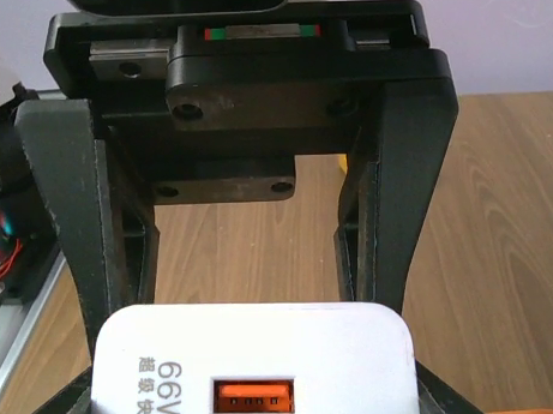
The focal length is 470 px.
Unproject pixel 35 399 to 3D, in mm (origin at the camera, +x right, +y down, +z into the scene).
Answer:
(-180, 143, 334)

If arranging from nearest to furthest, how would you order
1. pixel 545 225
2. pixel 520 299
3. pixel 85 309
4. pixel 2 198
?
pixel 85 309 < pixel 520 299 < pixel 2 198 < pixel 545 225

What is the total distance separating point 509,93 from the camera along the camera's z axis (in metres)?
0.63

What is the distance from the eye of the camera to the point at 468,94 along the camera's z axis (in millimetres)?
637

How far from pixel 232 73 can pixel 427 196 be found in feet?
0.18

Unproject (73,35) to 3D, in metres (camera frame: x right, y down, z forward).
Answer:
(-0.053, -0.045, 0.121)

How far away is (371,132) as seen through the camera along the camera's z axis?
118 mm

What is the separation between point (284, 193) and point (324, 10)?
6.6cm

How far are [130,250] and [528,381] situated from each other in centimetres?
30.6

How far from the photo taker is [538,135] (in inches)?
21.84

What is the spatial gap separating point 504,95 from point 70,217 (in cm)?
64.3

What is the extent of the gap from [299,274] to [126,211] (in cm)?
29.0

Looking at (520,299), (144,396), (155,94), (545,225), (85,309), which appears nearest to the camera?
(144,396)

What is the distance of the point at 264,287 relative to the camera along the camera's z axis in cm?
40.4

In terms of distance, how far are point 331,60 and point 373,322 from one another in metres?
0.07

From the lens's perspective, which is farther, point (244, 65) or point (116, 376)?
point (244, 65)

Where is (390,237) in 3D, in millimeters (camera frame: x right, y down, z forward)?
(26, 7, 111)

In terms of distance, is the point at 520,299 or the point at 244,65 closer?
the point at 244,65

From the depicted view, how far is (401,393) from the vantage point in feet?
0.23

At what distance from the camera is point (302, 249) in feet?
1.43

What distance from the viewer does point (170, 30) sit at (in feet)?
0.39

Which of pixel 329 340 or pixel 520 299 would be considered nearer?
pixel 329 340

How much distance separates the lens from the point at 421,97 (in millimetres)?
111
